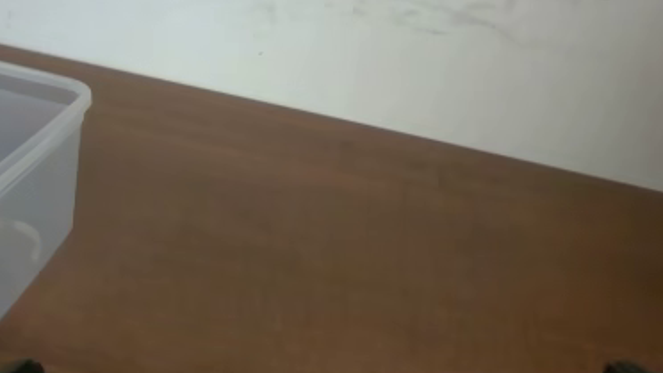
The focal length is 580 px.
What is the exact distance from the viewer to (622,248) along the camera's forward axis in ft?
1.707

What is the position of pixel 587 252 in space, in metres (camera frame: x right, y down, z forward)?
(0.220, 0.057, 0.503)

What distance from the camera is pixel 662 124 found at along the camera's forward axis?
621mm

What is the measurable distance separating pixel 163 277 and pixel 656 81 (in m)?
0.527

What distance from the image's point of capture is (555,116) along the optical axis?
0.623 metres

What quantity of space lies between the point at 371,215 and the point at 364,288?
9.5 centimetres

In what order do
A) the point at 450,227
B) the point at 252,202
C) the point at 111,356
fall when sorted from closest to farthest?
the point at 111,356, the point at 252,202, the point at 450,227

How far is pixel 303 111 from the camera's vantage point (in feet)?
2.063

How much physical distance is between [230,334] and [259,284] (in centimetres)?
5.0

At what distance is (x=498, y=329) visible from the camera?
1.272ft

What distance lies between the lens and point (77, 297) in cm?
32.7

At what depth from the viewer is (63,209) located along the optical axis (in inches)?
13.58

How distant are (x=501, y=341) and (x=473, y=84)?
313 millimetres

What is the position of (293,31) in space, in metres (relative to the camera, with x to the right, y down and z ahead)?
(-0.040, -0.159, 0.590)

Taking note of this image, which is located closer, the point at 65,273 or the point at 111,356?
the point at 111,356

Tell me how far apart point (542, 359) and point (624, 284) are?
145mm

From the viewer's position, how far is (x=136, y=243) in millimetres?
379

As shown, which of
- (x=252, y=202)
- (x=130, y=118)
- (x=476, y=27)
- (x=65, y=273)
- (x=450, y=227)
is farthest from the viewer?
(x=476, y=27)

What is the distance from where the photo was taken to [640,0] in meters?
0.561

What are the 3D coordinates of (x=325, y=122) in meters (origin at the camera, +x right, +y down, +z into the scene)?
(-0.007, -0.068, 0.617)

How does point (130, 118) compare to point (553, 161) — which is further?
point (553, 161)

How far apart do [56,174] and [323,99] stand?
355 millimetres

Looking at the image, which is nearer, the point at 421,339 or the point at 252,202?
the point at 421,339
